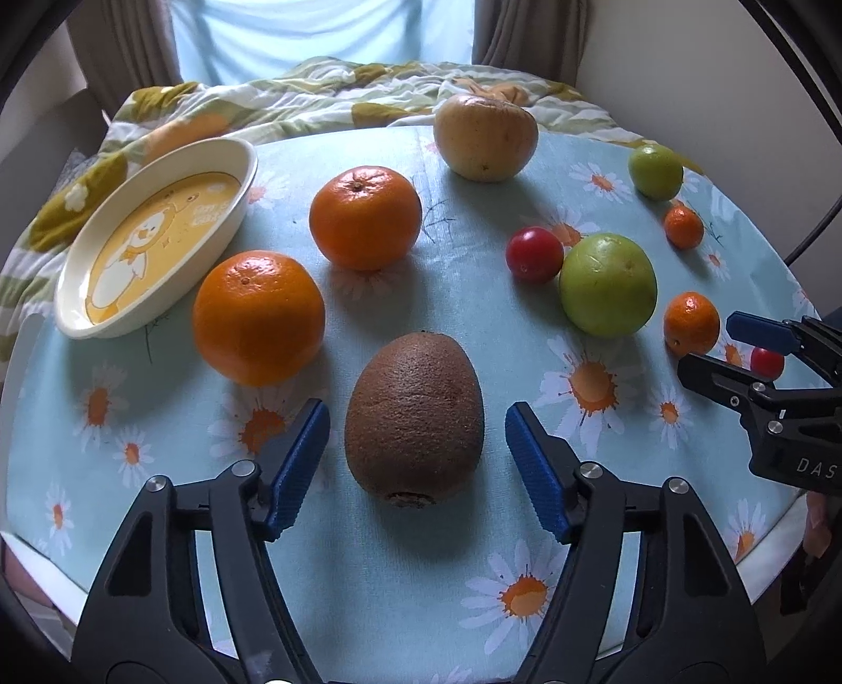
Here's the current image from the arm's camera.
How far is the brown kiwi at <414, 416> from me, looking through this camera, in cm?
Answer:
The brown kiwi at <414, 416> sits about 9.6 centimetres away.
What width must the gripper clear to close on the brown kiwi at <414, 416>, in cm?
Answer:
Close to 4.7 centimetres.
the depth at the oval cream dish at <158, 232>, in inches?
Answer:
7.4 inches.
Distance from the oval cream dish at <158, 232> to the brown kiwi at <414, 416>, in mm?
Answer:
Estimated: 247 millimetres.
